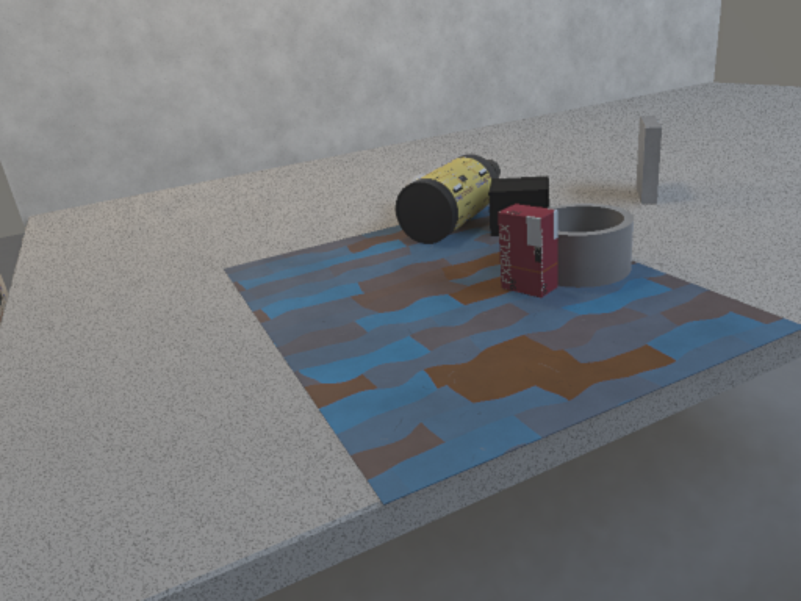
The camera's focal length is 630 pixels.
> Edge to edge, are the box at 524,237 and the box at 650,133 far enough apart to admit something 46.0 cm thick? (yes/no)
No
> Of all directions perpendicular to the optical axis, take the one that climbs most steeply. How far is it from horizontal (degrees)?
Approx. 66 degrees
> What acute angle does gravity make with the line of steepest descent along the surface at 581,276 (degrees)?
Approx. 0 degrees
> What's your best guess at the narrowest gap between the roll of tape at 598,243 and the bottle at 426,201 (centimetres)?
Approx. 9.5 cm
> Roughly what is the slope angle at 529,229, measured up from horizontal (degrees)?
Approx. 90 degrees
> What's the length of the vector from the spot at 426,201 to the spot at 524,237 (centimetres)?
Approx. 17.0 cm
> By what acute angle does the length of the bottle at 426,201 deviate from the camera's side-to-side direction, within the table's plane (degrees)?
Approx. 60 degrees
